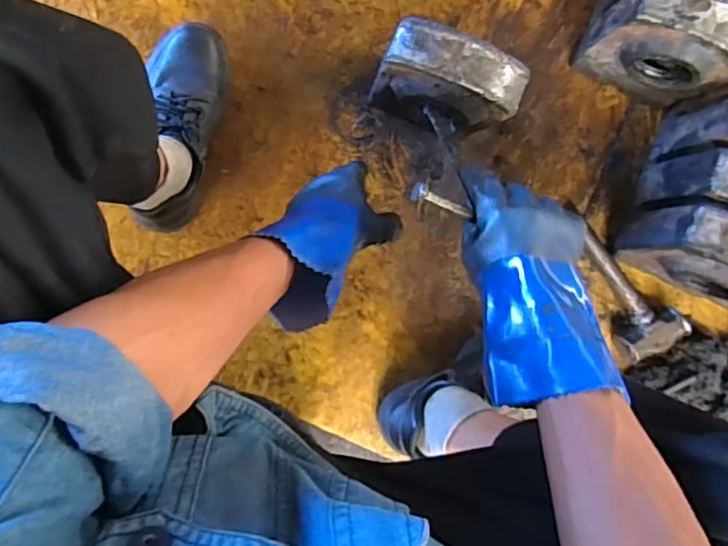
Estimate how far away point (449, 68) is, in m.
0.689
